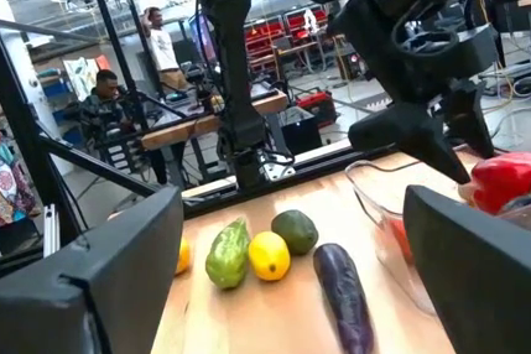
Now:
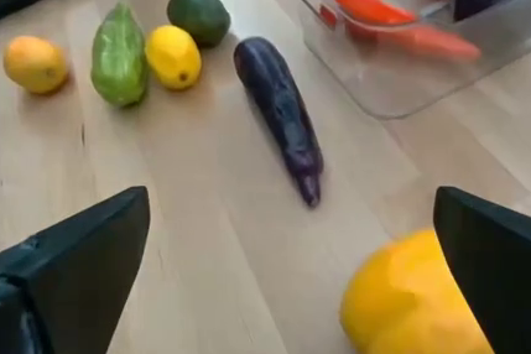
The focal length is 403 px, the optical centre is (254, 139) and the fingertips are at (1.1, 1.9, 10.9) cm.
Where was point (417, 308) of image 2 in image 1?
out of view
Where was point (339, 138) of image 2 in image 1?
[395, 328]
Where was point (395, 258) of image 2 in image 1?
out of view
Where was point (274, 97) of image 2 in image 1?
[337, 281]
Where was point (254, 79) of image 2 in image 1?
[324, 269]
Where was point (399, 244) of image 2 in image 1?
out of view
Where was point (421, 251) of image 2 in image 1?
out of view
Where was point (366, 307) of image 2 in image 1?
out of view
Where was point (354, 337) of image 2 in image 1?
out of view
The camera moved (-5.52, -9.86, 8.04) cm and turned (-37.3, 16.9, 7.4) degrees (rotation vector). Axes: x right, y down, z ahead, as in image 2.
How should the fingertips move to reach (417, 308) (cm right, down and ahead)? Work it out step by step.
Match in image 1: out of view, so can't triangulate
Estimated depth ≈ 18.0 cm
Right of the camera ≈ 7.4 cm
Down from the camera ≈ 7.7 cm
From the fingertips = (right, down, depth) - fingertips = (7.4, 7.7, 18.0) - (1.1, 1.9, 10.9) = (6.3, 5.8, 7.1) cm
If I closed now, would that point be between the fingertips? no
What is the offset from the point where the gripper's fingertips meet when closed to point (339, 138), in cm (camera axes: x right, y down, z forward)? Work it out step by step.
Match in image 1: (395, 328)
Lens distortion: small
Without the rotation = (395, 328) rotated by (37.3, -16.9, -7.4) degrees = (267, 38)
Shift in y = 38 - 138 = -100 px
Pixels from centre = 38 - 139 = -101 px
Depth = (focal length · move down - pixels from centre · move ahead) / shift = (403 · (-9.86) - (-101) · 8.04) / (-100) = (-3973.58 - (-812.04)) / (-100) = -3161.54 / (-100) = 31.6 cm
Right of the camera = (x - centre x) · depth / focal length = (339 - 254) · 31.6 / 403 = 6.7 cm
Down from the camera = (y - centre y) · depth / focal length = (138 - 139) · 31.6 / 403 = -0.1 cm
From the fingertips = (right, down, depth) - fingertips = (6.7, -0.1, 31.6) - (1.1, 1.9, 10.9) = (5.6, -2.0, 20.7) cm
If I closed now, would that point be between the fingertips? no
